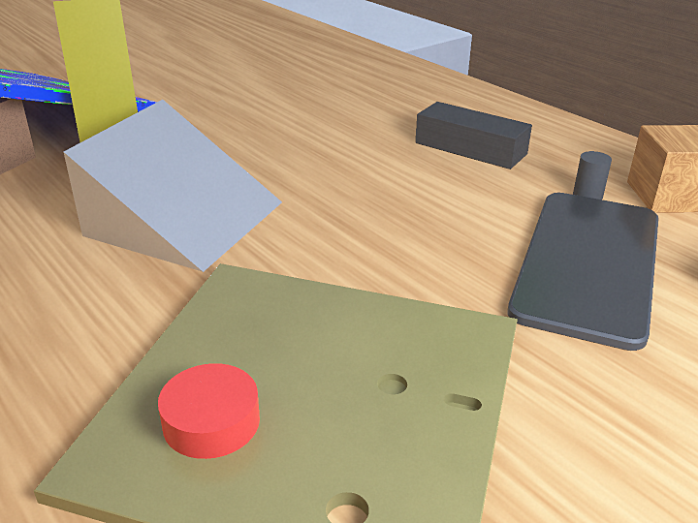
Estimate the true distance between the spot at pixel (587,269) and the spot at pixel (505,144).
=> 6 in
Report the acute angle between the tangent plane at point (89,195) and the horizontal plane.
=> 90°
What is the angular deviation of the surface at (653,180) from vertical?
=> 0°
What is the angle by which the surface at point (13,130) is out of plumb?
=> 0°
